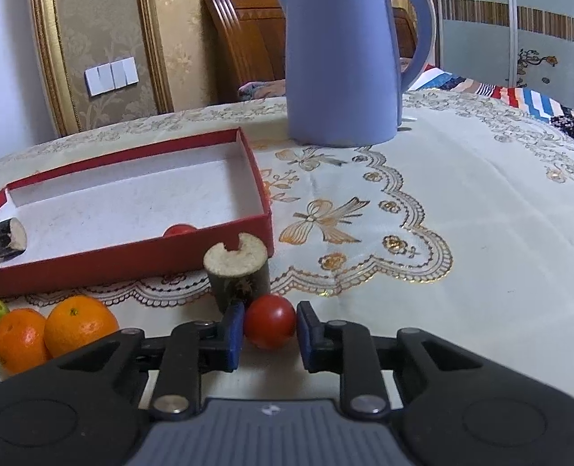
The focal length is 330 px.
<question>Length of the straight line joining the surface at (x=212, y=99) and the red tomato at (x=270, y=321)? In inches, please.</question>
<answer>It's about 50.0 inches.</answer>
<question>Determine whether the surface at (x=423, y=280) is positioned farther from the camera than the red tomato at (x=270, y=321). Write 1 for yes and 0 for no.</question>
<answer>1</answer>
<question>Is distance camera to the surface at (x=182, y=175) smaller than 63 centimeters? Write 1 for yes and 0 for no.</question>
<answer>1</answer>
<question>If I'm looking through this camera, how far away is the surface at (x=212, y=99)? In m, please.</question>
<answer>Somewhere near 1.234 meters.</answer>
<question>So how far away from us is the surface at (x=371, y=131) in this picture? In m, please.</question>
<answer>Roughly 0.381 meters.</answer>
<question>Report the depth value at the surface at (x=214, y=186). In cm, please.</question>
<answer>31.3 centimeters.</answer>
